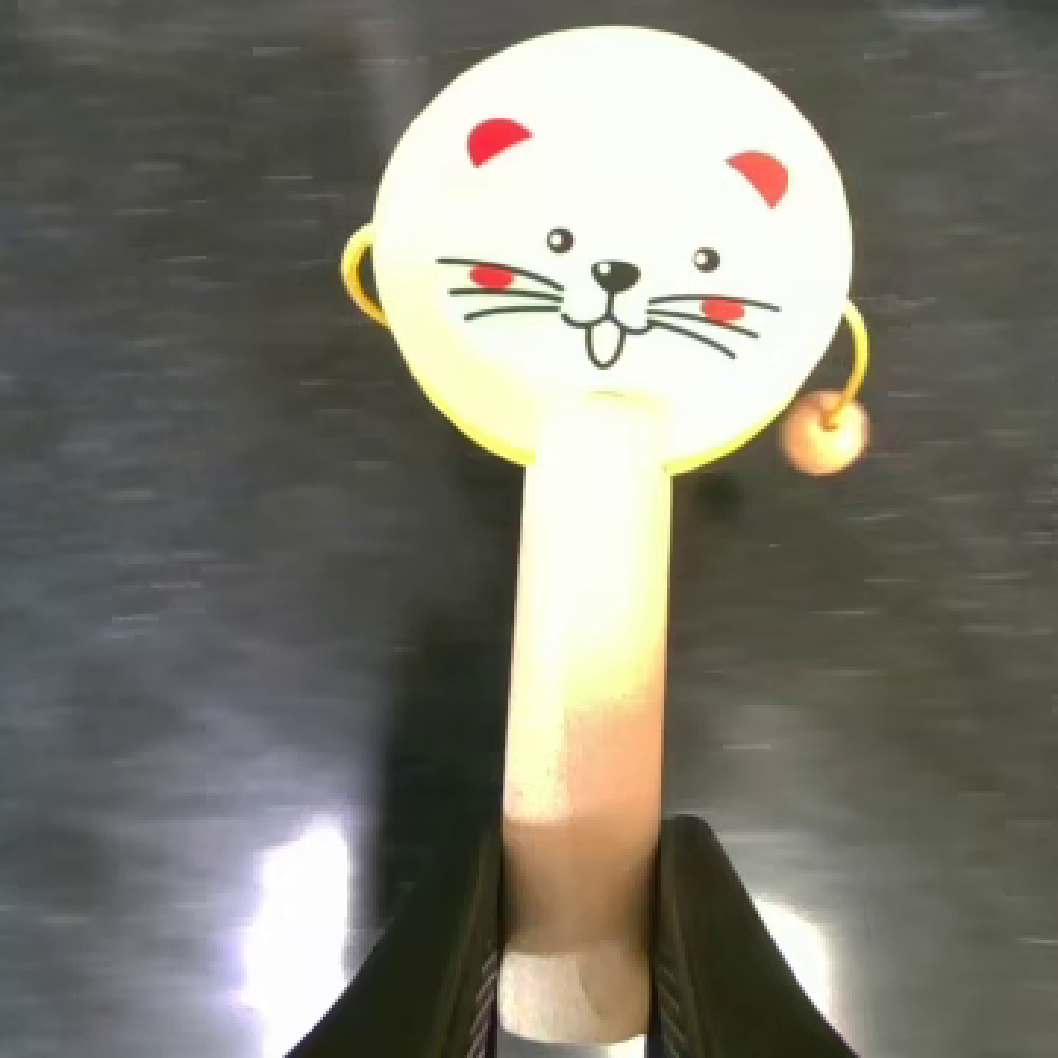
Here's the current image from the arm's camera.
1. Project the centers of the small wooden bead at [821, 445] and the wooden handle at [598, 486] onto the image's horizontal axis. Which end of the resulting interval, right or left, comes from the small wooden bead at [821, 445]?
right
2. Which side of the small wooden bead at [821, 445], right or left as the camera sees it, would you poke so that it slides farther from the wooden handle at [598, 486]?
left
